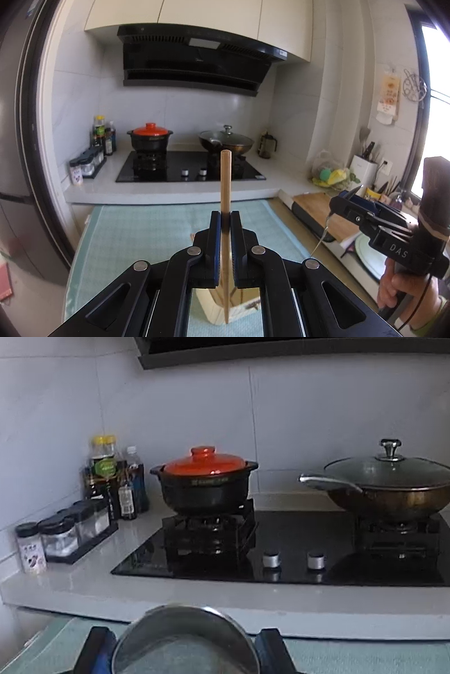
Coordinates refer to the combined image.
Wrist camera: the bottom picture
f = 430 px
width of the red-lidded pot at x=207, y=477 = 20.0 centimetres
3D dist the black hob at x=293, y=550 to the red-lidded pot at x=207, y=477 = 24.2 centimetres
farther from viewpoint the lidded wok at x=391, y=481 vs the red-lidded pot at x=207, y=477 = the red-lidded pot
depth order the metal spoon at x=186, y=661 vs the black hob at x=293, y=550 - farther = the black hob
